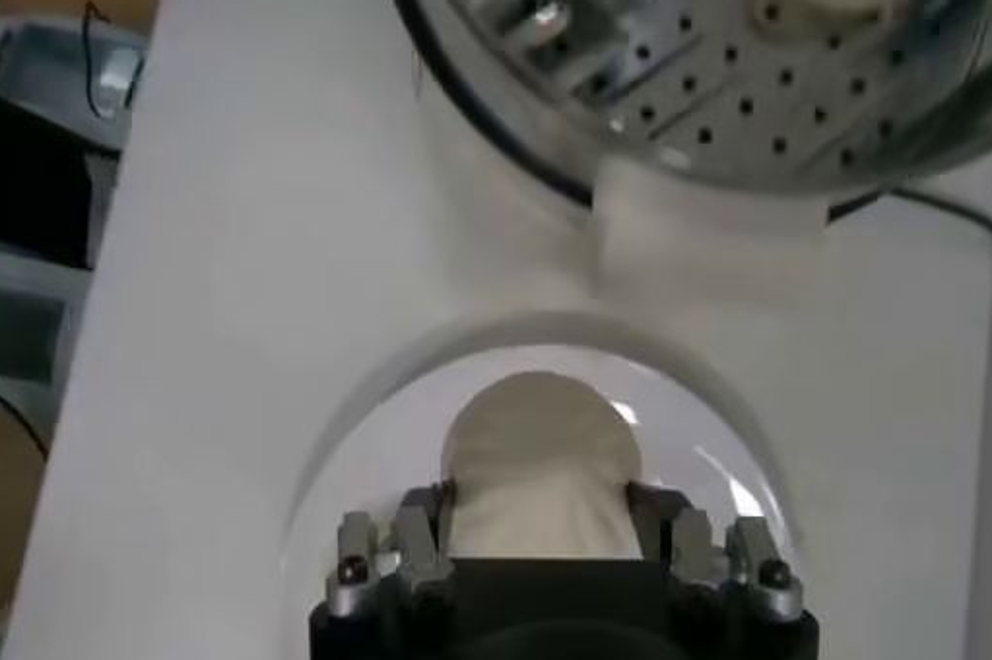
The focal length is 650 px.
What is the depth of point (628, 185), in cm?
22.1
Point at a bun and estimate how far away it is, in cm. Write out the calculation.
Position in the image: (536, 464)
Edge pixels: (445, 462), (641, 466)
Apparent size = √((641 - 445)² + (466 - 462)²) = 196 px
True size ≈ 7.2 cm
Distance = focal length × true size / apparent size = 650 × 7.2 / 196 = 23.9 cm
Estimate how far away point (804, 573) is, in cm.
41.2
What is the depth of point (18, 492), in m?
1.04
